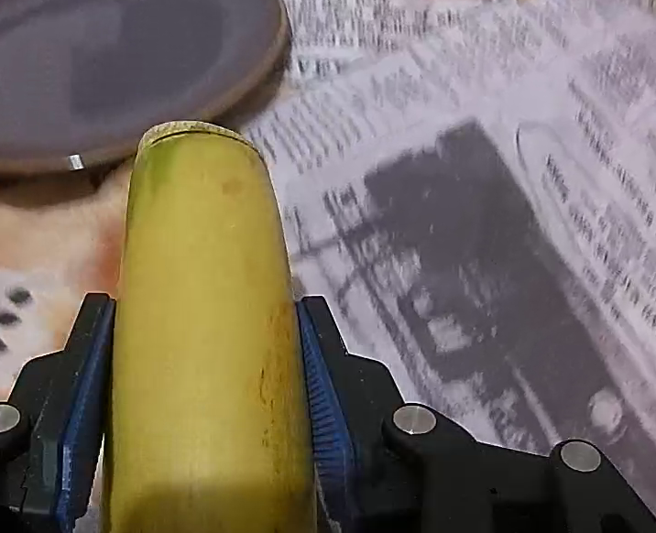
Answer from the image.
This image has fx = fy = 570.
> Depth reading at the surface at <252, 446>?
3.5 inches
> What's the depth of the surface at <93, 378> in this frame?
3.5 inches
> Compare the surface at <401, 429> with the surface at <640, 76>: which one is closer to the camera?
the surface at <401, 429>
